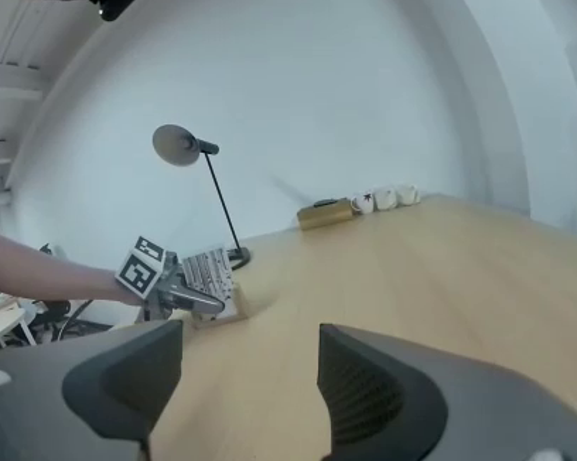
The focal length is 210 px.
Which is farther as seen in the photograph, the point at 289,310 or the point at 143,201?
the point at 143,201

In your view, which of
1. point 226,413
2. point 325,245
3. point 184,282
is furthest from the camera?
point 325,245

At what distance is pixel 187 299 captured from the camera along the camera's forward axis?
31.2 centimetres

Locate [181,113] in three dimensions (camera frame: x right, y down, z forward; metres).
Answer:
(-0.582, -0.665, 1.011)

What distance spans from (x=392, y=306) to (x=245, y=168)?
0.922 metres

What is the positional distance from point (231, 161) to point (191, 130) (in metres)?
0.307

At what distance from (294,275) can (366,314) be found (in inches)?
9.22

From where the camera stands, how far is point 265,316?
0.363m

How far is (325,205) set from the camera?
91.2 centimetres

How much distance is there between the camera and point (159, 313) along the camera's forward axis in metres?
0.303

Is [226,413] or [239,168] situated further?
[239,168]

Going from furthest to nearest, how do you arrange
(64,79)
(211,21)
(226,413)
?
(64,79), (211,21), (226,413)

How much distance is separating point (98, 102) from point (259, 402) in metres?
2.026

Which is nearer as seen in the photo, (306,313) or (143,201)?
(306,313)

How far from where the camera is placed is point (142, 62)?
95.1 cm

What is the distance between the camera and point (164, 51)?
91.5 centimetres

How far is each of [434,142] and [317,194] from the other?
58.7 centimetres

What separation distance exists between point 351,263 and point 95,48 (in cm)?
229.1

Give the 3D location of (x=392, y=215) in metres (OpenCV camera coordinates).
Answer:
(0.382, -0.051, 0.774)

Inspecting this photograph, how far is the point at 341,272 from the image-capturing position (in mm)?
461

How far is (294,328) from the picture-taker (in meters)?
0.310

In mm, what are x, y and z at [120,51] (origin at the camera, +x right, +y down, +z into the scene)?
(-1133, -1296, 942)

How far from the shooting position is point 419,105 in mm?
822
